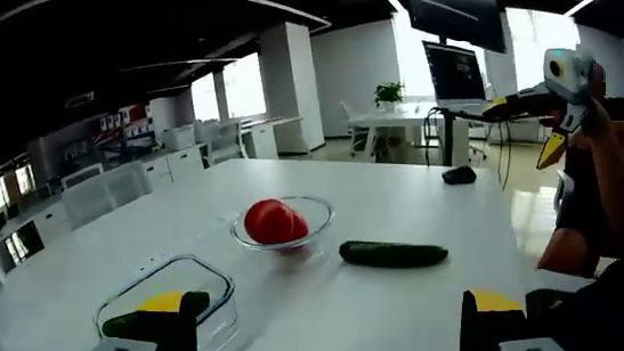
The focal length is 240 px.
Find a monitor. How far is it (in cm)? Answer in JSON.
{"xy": [454, 67], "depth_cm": 74.1}
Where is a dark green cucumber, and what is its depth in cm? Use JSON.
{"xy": [366, 253], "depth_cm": 32.3}
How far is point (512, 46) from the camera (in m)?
2.86
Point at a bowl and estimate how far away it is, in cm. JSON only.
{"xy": [313, 207], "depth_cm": 41.6}
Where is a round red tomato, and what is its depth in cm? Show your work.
Location: (269, 219)
Opposite edges: (244, 221), (293, 221)
Size in pixels = 293 - 244 = 49 px
Real size ~ 6.7 cm
Depth = focal length * real size / size in pixels = 240 * 6.7 / 49 = 32.8 cm
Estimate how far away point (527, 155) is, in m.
2.78
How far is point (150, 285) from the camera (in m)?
0.25
